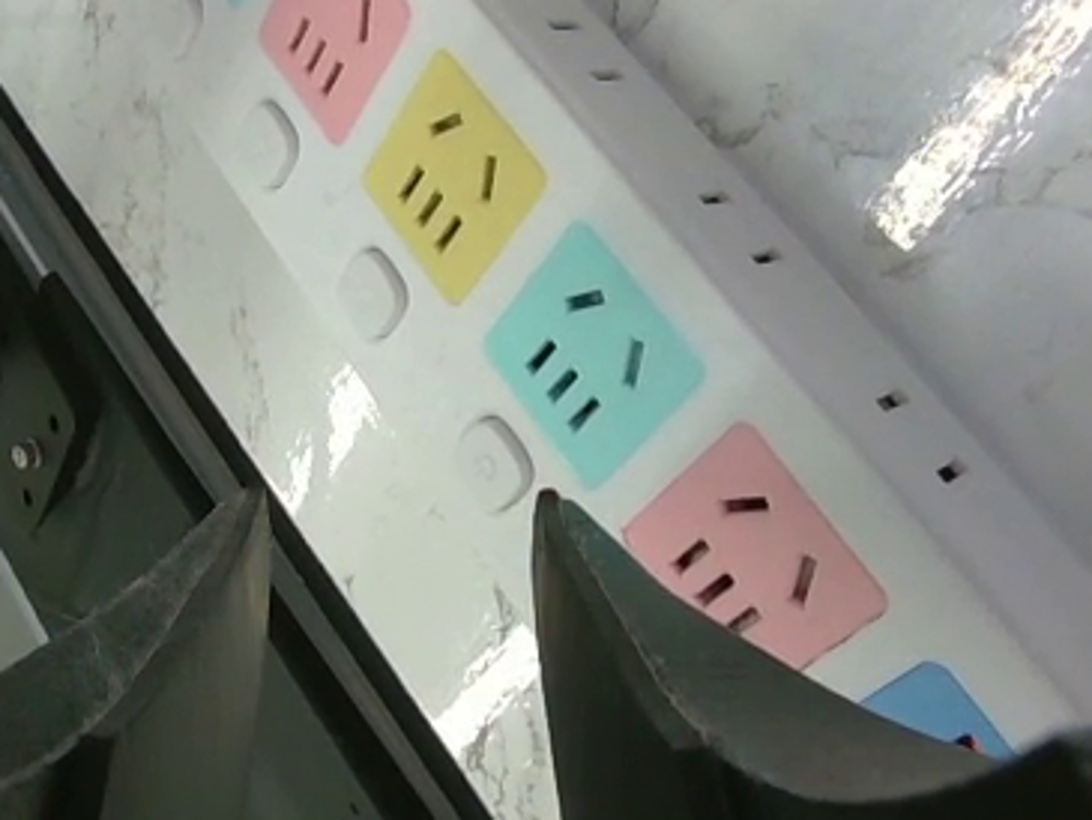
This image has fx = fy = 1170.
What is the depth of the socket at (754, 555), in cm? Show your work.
Physical size ≈ 3.4 cm
Opposite edges: (680, 476), (840, 646)
Size in pixels = √((840 - 680)² + (646 - 476)²) = 233 px
Distance from the camera = focal length × physical size / size in pixels = 1170 × 3.4 / 233 = 17.1 cm
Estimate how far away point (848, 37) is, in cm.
18.3
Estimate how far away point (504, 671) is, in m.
0.265
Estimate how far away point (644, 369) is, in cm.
18.6
